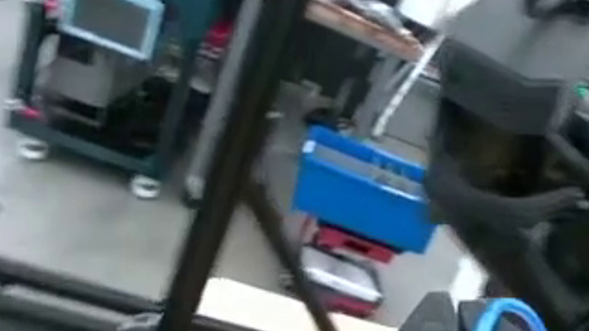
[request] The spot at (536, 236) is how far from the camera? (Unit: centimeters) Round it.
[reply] ~25 cm
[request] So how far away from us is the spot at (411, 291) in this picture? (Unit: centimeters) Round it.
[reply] ~251 cm
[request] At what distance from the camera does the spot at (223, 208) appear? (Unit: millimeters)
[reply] ~584 mm
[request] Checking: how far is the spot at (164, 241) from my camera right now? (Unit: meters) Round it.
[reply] ~2.32 m
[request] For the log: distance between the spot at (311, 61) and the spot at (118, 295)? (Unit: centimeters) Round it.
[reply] ~283 cm
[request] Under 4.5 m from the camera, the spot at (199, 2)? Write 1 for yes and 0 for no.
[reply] 1
